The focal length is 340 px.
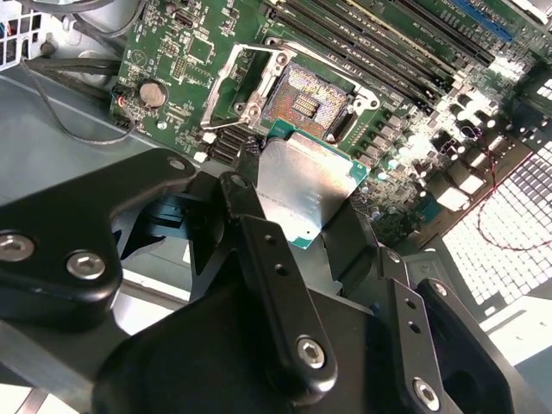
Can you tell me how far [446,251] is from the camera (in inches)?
11.75

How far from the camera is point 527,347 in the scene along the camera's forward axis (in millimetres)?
505

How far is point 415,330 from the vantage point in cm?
8.7

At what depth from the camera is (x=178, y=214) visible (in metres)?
0.107

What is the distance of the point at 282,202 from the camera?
5.87 inches

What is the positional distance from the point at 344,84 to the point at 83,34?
0.692 ft

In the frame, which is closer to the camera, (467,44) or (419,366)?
(419,366)

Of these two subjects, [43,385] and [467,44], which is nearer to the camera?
[43,385]

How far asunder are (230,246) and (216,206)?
2.1 centimetres

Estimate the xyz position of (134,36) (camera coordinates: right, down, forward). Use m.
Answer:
(-0.104, -0.126, 0.252)

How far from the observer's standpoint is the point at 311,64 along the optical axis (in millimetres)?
258

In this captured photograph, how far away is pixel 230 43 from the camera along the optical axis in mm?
253

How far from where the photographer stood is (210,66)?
0.263 metres

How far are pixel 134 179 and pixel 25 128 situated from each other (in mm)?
205

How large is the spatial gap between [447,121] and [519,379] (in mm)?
240

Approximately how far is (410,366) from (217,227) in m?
0.066

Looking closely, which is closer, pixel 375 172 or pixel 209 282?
pixel 209 282

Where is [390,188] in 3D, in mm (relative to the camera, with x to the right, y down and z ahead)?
(110, -16, 324)

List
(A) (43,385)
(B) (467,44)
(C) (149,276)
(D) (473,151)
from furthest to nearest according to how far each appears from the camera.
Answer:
1. (D) (473,151)
2. (B) (467,44)
3. (C) (149,276)
4. (A) (43,385)

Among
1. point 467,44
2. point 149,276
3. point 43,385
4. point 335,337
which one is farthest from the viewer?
point 467,44

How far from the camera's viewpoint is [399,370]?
0.234 feet

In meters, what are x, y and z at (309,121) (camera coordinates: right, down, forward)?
(0.028, -0.070, 0.284)
